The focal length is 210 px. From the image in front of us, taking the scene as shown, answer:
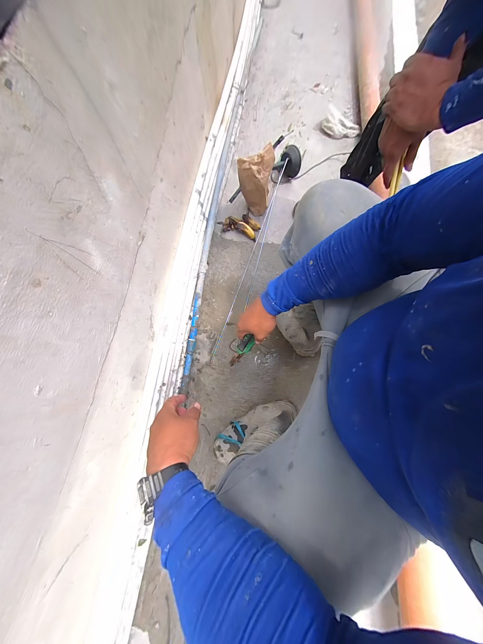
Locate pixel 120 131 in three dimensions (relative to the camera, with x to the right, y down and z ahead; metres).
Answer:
(-0.186, -0.293, 0.325)

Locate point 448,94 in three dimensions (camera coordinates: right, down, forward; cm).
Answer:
(36.5, -40.2, 37.4)

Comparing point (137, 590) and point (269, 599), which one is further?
point (137, 590)

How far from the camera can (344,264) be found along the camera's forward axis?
32.8 cm

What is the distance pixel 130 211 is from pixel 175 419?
367 millimetres

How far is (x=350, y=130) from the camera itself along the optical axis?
104.3cm

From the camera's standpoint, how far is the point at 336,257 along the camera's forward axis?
0.332 m

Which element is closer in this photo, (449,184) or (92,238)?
(449,184)

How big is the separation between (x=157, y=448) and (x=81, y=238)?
30.3 centimetres

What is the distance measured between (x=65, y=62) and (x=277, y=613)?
0.560 meters

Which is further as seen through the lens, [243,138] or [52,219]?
[243,138]

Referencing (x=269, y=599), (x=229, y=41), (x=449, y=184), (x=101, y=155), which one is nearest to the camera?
(x=269, y=599)

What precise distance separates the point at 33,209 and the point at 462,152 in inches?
82.64

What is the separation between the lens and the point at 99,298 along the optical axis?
13.17 inches

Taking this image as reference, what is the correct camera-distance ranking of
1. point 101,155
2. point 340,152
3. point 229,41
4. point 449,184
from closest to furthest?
point 449,184
point 101,155
point 229,41
point 340,152

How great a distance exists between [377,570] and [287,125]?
1.505 metres

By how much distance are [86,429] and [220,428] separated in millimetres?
468

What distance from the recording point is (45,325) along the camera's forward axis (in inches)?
9.84

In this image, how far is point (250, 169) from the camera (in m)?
0.740

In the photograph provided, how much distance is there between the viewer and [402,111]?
414 millimetres

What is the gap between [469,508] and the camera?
0.469 feet

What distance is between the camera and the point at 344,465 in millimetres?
314

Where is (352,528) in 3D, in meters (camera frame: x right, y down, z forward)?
(0.147, 0.273, 0.281)
